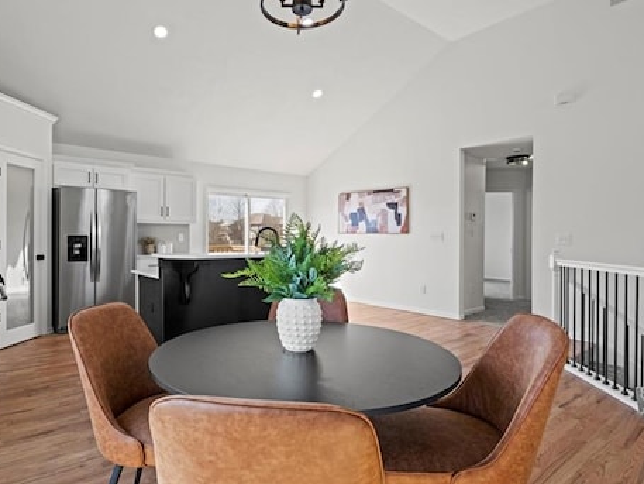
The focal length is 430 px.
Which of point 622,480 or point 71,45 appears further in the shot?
point 71,45

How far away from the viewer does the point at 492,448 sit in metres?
1.44

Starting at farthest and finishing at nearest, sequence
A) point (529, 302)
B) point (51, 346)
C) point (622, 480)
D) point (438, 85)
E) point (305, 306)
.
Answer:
point (529, 302) > point (438, 85) > point (51, 346) > point (622, 480) > point (305, 306)

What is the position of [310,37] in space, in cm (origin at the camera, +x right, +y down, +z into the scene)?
(-15, -249, 521)

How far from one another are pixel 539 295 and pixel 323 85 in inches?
154

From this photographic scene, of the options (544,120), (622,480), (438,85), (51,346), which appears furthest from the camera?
(438,85)

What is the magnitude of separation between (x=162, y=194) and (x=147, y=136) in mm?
850

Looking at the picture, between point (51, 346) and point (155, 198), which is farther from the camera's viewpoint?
point (155, 198)

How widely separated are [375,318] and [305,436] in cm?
548

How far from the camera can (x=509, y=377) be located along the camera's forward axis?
1.59 m

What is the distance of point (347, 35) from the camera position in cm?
536

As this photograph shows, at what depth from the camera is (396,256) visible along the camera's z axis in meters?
6.94

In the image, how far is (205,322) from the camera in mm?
3511

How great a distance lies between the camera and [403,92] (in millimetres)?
6759

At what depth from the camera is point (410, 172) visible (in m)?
6.72

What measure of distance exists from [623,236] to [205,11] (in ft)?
16.2

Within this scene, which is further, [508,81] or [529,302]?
[529,302]

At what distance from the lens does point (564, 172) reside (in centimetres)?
508

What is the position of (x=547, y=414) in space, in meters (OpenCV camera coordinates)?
(0.64, 0.49, 1.28)

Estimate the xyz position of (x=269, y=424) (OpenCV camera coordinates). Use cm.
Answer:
(-9, 32, 73)

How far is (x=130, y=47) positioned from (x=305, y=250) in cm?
421

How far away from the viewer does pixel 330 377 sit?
133 centimetres

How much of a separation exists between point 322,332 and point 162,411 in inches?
47.5
